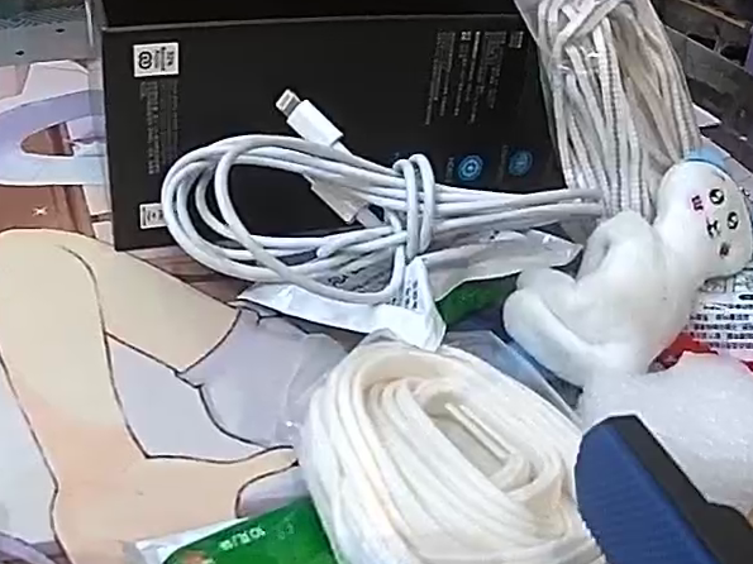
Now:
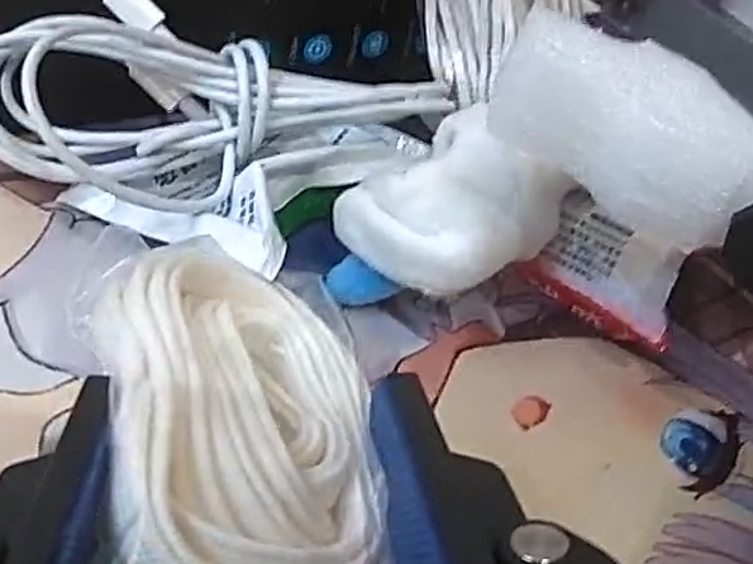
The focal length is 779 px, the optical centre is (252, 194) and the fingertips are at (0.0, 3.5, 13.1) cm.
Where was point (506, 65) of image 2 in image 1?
[652, 172]
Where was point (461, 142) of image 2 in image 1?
[615, 246]
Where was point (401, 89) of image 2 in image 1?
[548, 195]
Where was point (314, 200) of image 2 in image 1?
[471, 292]
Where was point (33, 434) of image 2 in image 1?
[230, 495]
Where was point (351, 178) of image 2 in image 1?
[502, 272]
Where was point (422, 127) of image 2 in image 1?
[563, 228]
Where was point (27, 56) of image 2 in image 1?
[217, 169]
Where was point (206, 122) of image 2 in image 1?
[380, 228]
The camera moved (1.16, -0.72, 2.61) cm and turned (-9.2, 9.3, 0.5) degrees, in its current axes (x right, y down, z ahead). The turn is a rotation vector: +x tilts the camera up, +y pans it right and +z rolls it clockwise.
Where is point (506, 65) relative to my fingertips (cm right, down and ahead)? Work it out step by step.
Same point in image 1: (652, 172)
Lens distortion: too large to triangulate
Depth by eye ≈ 14.2 cm
Right of the camera ≈ 4.9 cm
Down from the camera ≈ -2.5 cm
Offset = (right, down, depth) − fingertips = (4.9, -2.5, 14.2) − (0.0, 3.5, 13.1) = (4.9, -6.0, 1.1) cm
Would closing now pinch that exact spot? no
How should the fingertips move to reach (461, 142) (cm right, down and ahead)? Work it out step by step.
Same point in image 1: (615, 246)
Lens distortion: too large to triangulate
Depth by eye ≈ 17.5 cm
Right of the camera = (x − centre x) × depth ÷ focal length = (461 − 252) × 17.5 ÷ 779 = 4.7 cm
Down from the camera = (y − centre y) × depth ÷ focal length = (142 − 194) × 17.5 ÷ 779 = -1.2 cm
Offset = (right, down, depth) − fingertips = (4.7, -1.2, 17.5) − (0.0, 3.5, 13.1) = (4.7, -4.7, 4.4) cm
Would closing now pinch that exact spot? no
